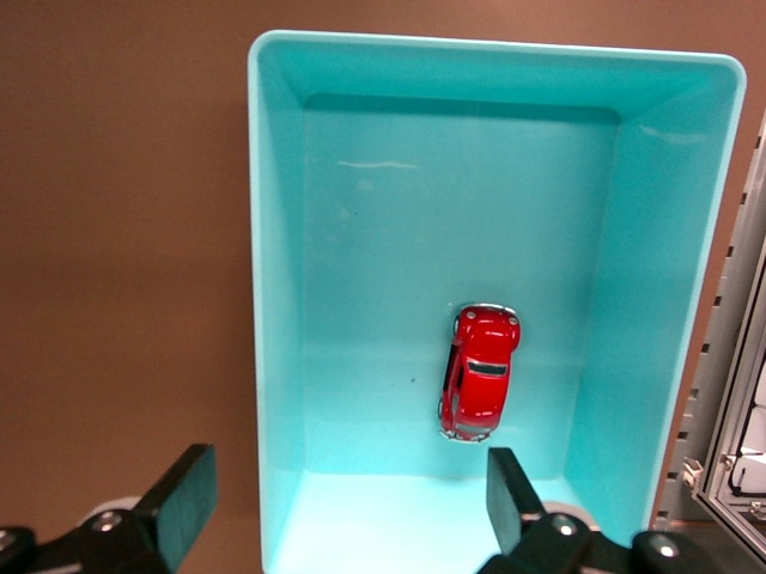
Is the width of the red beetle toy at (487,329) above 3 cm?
yes
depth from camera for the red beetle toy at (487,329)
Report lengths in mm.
331 mm
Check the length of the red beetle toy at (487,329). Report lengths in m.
0.107 m
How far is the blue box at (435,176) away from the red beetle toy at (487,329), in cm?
11.7 cm
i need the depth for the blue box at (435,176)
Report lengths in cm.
33.6 cm
